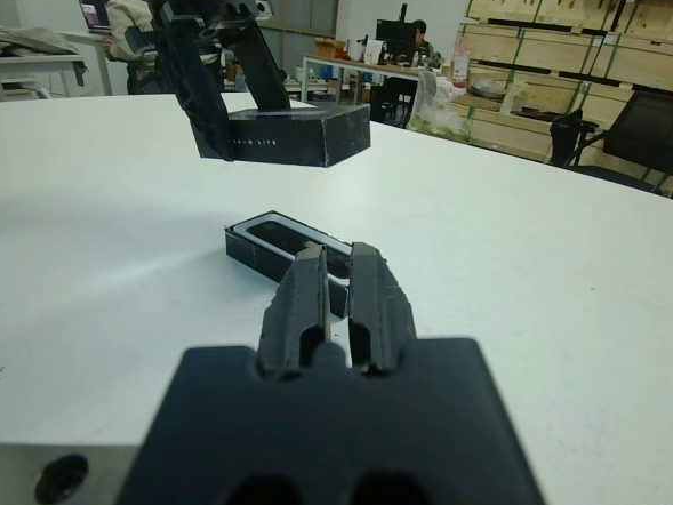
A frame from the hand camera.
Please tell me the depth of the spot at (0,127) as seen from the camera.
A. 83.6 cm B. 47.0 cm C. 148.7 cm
B

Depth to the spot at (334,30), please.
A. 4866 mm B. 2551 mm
A

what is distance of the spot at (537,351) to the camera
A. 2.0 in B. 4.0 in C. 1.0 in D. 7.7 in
D

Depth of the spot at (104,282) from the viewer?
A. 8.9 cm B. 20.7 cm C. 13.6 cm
B

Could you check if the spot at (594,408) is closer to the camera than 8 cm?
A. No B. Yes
A

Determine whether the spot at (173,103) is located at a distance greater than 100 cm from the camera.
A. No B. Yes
A

